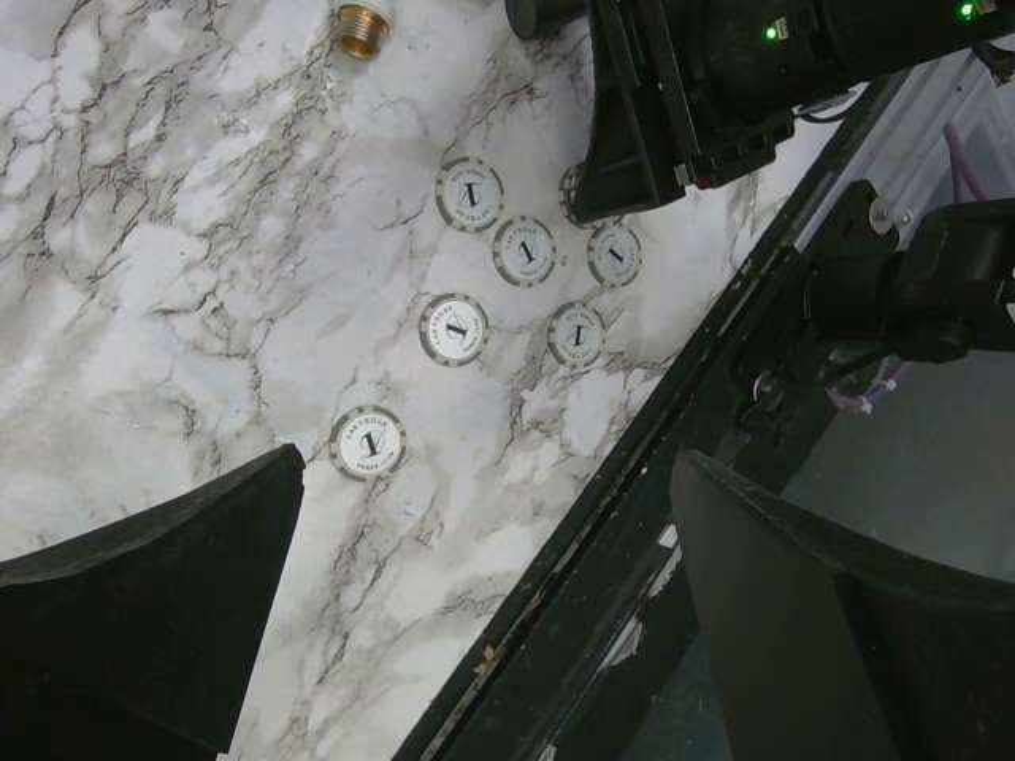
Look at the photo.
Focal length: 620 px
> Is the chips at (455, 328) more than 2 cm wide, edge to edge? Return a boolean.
true
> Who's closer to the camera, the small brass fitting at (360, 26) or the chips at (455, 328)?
the small brass fitting
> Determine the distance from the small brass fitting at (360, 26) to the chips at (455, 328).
roughly 15.1 cm
